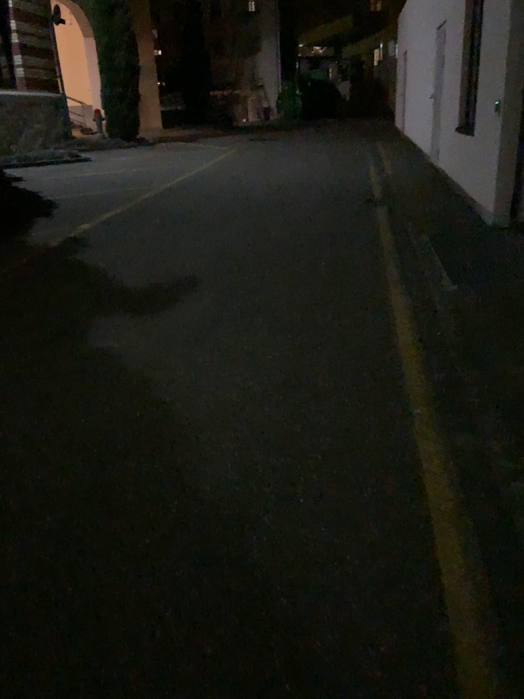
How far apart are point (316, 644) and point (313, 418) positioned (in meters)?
1.16

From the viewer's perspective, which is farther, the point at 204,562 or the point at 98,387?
the point at 98,387

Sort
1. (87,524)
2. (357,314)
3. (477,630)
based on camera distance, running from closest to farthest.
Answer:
1. (477,630)
2. (87,524)
3. (357,314)

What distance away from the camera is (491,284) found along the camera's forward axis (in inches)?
155

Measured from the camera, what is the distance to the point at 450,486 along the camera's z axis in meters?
2.12

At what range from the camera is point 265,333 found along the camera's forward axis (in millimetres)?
3475

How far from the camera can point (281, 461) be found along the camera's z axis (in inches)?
90.7

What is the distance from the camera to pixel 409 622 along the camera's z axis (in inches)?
62.5

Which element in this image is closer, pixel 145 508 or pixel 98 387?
pixel 145 508

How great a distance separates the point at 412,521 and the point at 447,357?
1.31m

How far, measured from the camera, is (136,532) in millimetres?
1949

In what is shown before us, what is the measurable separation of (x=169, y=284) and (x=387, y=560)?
2.99 meters

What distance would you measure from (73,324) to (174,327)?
26.6 inches

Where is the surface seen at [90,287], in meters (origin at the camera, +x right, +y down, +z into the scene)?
(-1.29, -0.42, 4.39)

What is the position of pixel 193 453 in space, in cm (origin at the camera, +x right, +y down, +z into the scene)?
(-27, 45, 237)

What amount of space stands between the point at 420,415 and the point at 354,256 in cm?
245

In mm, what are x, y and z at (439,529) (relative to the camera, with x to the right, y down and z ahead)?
(588, 618, 1915)

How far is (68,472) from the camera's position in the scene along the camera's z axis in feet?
7.44

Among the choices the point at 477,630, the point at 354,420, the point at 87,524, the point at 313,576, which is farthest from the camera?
the point at 354,420

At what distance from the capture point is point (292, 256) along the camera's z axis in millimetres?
4875

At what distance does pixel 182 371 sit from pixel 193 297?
114 centimetres

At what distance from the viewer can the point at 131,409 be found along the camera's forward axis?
8.86 feet

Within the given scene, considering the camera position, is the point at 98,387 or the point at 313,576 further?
the point at 98,387
